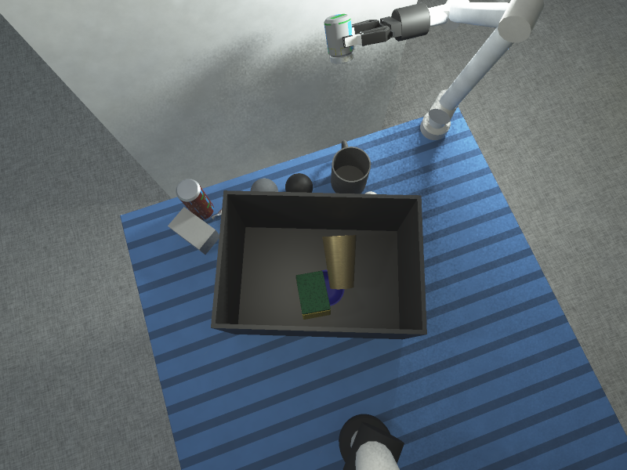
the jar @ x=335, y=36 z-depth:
954 millimeters.
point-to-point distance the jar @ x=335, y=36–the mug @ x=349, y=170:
307 millimeters.
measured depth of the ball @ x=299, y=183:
990 millimeters.
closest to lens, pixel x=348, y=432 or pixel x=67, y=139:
Pixel x=348, y=432.
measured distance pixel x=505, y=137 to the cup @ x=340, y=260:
1295 millimeters.
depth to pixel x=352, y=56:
995 millimeters.
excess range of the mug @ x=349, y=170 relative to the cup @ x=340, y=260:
160 millimeters.
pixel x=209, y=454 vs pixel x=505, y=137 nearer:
Pixel x=209, y=454.
